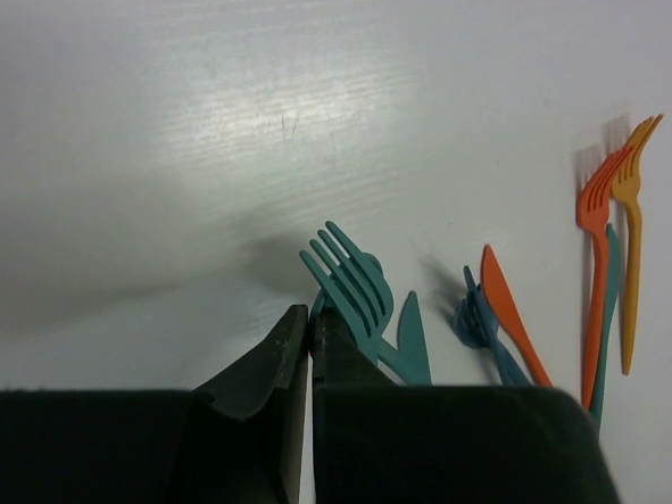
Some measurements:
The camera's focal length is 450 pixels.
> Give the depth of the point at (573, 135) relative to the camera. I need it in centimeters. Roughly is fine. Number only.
22
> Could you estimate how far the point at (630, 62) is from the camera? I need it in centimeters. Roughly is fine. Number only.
23
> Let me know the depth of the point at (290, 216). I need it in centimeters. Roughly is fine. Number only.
17
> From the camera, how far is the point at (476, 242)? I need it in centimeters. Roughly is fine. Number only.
22
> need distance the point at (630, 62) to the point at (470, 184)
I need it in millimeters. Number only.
112
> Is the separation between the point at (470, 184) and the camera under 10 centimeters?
nope
